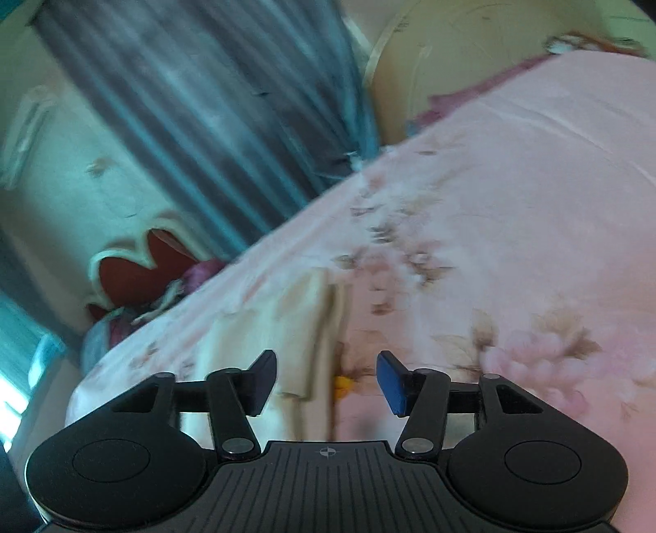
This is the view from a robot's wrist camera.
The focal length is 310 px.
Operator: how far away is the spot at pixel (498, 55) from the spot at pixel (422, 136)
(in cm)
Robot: 135.9cm
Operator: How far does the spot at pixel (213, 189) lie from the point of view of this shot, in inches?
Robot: 59.9in
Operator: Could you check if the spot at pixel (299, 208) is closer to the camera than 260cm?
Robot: yes
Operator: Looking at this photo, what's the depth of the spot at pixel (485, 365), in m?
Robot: 0.182m
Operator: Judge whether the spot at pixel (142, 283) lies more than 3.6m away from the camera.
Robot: no
